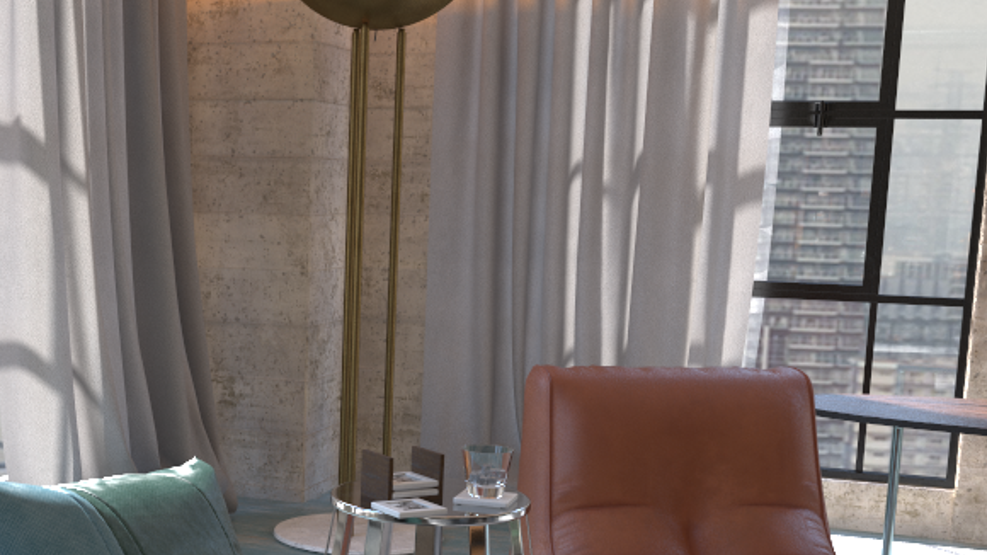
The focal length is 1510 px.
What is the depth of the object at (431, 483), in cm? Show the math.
Edges: (361, 496), (513, 502)
Real span ≈ 26.8 cm
Apparent span = √((513 - 361)² + (502 - 496)²) = 152 px
Depth = focal length · real span / apparent span = 1510 · 26.8 / 152 = 266.2 cm
